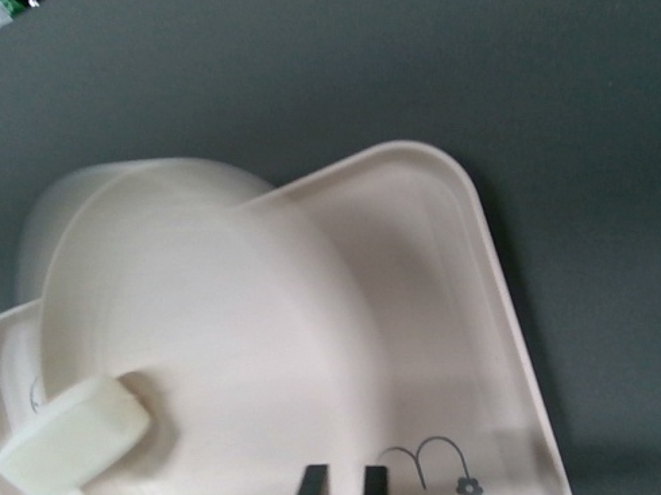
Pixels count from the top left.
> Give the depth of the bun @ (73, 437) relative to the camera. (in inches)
9.7in
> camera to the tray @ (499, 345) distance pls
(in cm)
21.5cm
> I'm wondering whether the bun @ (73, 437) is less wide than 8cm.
Yes
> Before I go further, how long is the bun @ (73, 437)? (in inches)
2.8in
